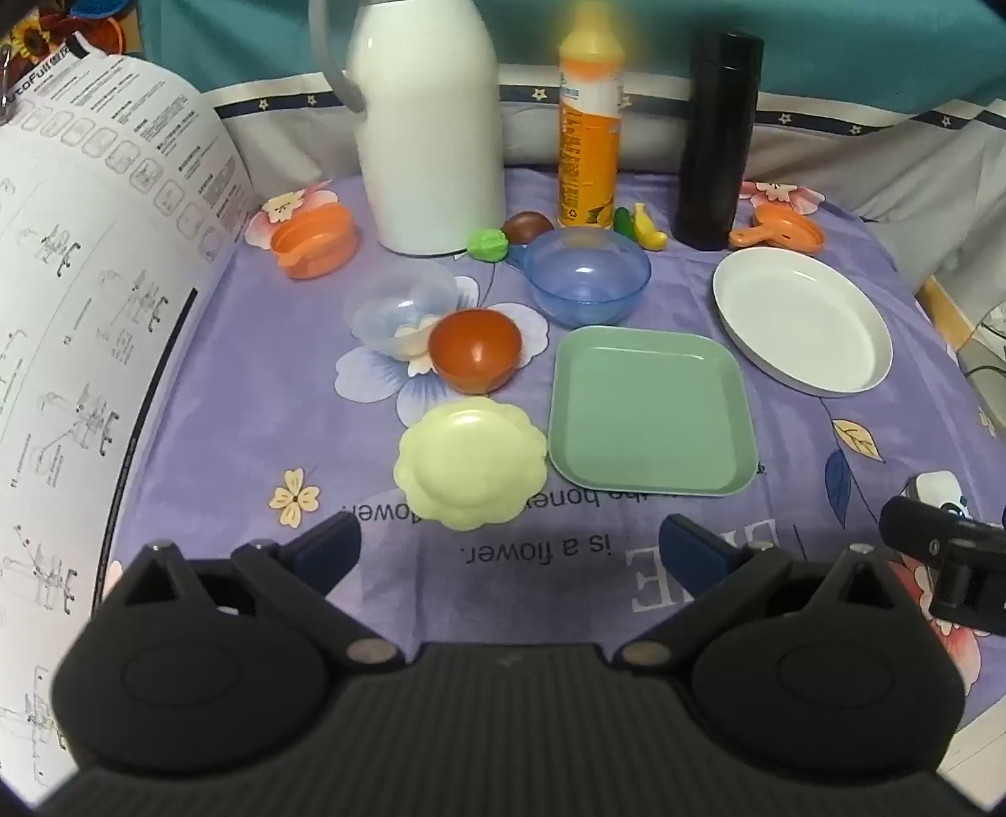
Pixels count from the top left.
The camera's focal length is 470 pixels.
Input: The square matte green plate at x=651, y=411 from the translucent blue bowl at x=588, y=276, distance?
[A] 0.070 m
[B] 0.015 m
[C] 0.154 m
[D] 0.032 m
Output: C
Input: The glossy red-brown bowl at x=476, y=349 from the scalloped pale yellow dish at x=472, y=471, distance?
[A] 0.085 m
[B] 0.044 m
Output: A
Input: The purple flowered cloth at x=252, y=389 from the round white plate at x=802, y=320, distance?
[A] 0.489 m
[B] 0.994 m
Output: A
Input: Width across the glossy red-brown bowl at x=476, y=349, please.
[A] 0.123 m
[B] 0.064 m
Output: B
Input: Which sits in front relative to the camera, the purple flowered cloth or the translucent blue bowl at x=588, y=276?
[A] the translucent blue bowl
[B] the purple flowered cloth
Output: B
